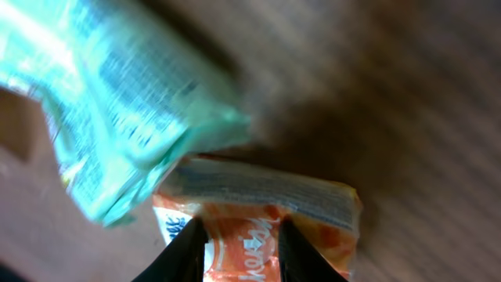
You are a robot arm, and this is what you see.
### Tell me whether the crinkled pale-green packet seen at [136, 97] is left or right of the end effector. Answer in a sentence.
To bring the tool in line with the crinkled pale-green packet seen at [136, 97], nudge it left.

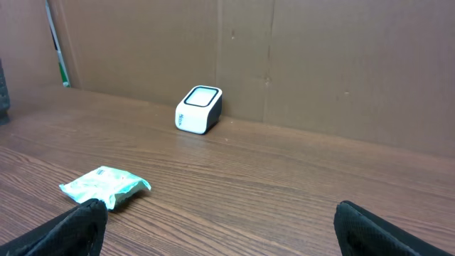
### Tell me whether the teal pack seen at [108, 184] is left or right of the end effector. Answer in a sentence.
To bring the tool in line with the teal pack seen at [108, 184], nudge it left.

